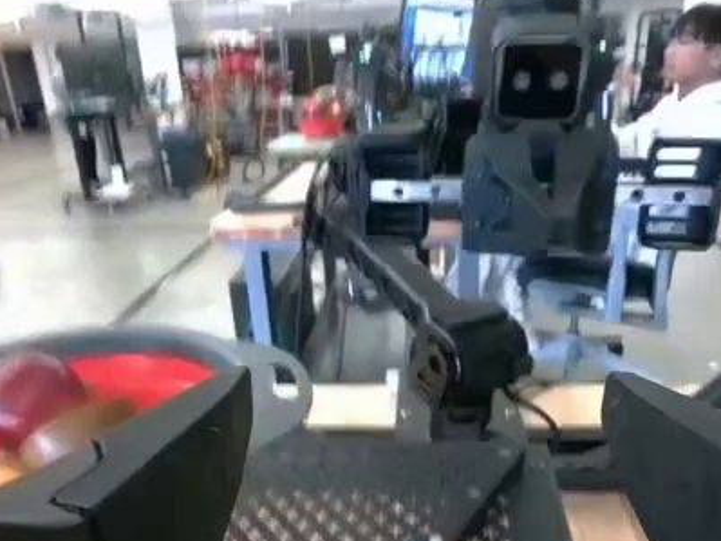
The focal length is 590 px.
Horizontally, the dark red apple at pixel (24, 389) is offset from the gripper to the left.
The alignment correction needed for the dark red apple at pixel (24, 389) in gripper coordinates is 17.3 cm to the left and 7.2 cm down.
